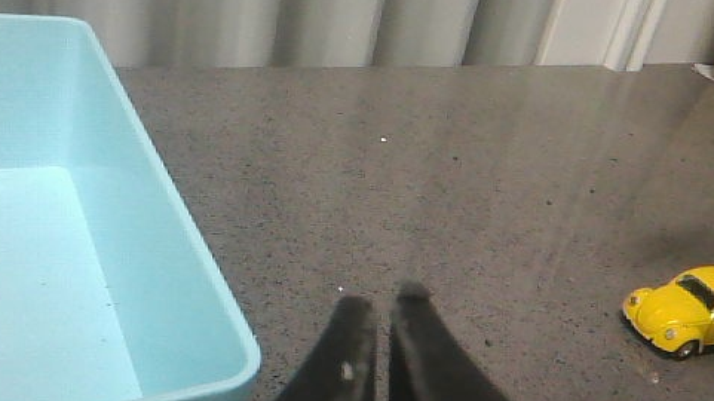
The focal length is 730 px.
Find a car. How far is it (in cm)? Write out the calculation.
Position in the image: (710, 305)
Edges: (690, 270), (705, 345)
Apparent size = √((705 - 690)² + (345 - 270)²) = 76 px
True size ≈ 4.7 cm
Depth = focal length × true size / apparent size = 730 × 4.7 / 76 = 45.1 cm
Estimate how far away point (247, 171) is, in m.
0.536
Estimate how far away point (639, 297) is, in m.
0.465
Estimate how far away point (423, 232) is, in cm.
51.9
